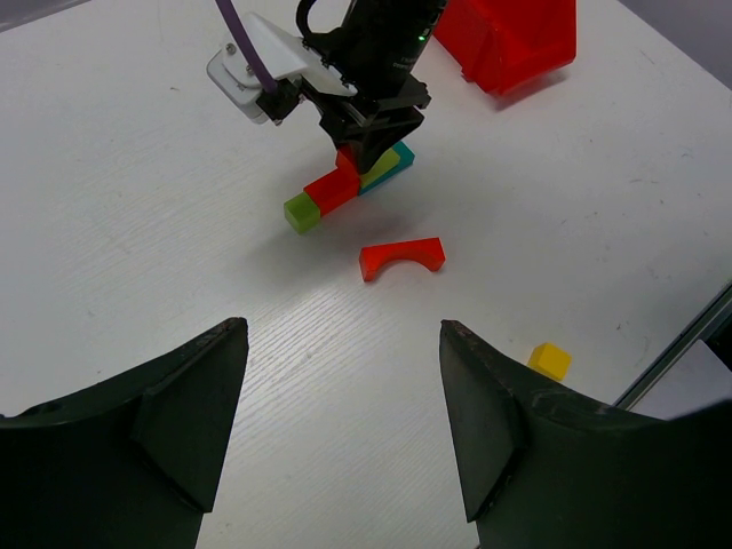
tcp to the teal block at pixel 405,153 along the approach axis, how far
Answer in mm. Just the number.
317

Quick one: lateral offset from the jaws to the teal block at pixel 405,153? Answer in mm. Just the number. Count right as positive.
53

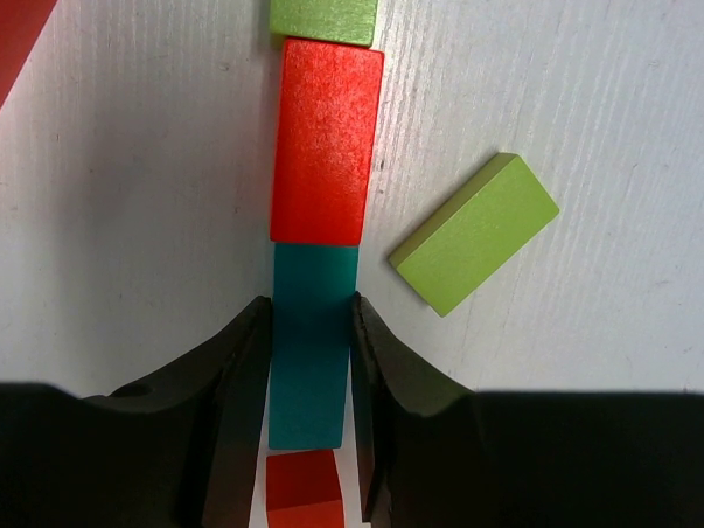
tcp to the green wooden cube at pixel 500,209 along the approach axis, how far
Answer in mm. Just the number.
17

Quick one: lateral offset from the jaws to the green wooden cube at pixel 500,209? Answer in mm. Just the number. Count right as positive.
57

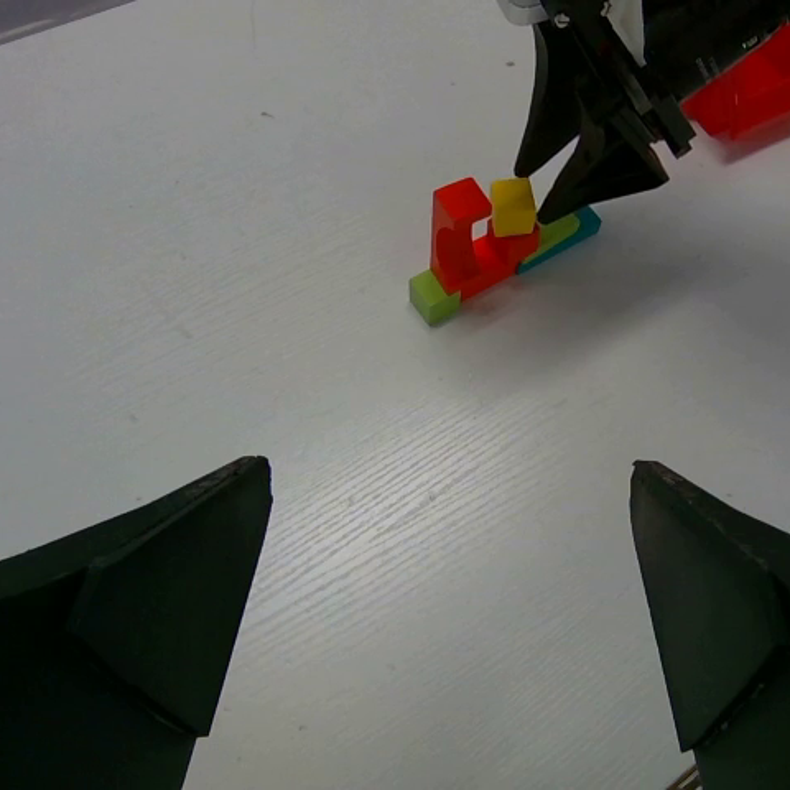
tcp to the yellow cube at pixel 512,193 along the approach axis, how far
Answer in mm. Just the number.
266

Quick one: lateral offset from the jaws to the yellow cube at pixel 512,193? Answer in mm. Just the number. Positive means right.
29

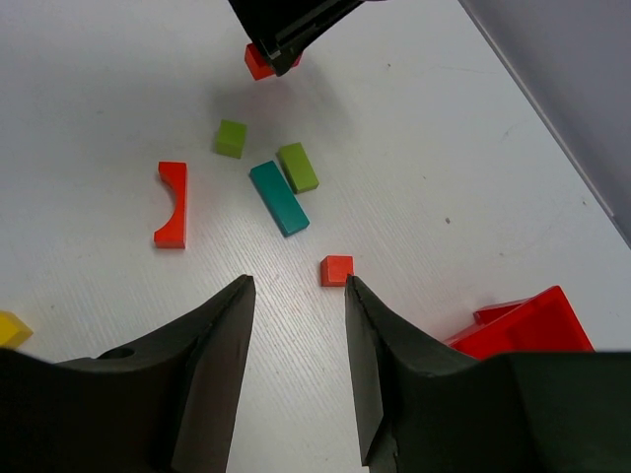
tcp to the small red cube at pixel 336,268 along the approach axis, how far
Answer in mm. Just the number.
125

Quick one: lateral offset from the jaws to the small red cube at pixel 336,268? Answer in mm. Just the number. Use signs: + is right.
25

